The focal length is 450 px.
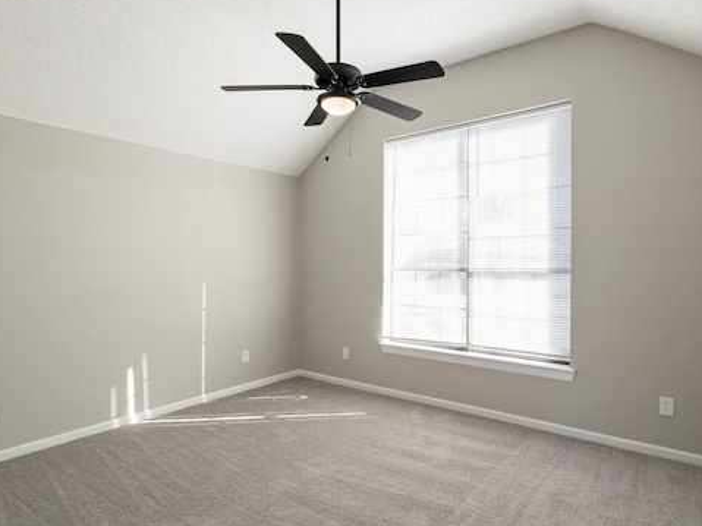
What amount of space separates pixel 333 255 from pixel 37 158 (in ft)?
8.54

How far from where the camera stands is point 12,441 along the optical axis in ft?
10.7

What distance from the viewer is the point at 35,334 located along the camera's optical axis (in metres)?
3.38

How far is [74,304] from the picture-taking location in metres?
3.56

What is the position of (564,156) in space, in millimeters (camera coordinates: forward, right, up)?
(3333, 1651, 822)

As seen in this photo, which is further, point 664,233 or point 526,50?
point 526,50

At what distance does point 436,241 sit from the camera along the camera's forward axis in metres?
4.15

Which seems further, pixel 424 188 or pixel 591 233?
pixel 424 188

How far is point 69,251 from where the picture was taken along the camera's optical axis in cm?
353

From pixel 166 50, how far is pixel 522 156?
2.73 meters

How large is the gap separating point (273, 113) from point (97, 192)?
1580mm

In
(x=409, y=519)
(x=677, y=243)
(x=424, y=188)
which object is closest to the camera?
(x=409, y=519)

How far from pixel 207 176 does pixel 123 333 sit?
62.4 inches

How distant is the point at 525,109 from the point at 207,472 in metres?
3.47

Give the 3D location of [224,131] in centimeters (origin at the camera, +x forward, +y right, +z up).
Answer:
(416, -111, 118)

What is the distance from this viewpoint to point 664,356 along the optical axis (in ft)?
9.26

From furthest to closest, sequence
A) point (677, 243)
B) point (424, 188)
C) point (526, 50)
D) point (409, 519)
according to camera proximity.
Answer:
point (424, 188)
point (526, 50)
point (677, 243)
point (409, 519)

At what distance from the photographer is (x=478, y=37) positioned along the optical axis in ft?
11.2

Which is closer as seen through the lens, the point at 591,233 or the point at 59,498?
the point at 59,498

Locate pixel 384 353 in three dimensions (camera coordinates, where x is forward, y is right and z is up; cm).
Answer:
(443, 35, -90)

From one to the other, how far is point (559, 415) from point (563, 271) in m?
1.10

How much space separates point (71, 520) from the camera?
2416 millimetres

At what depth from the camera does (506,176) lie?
12.0 ft
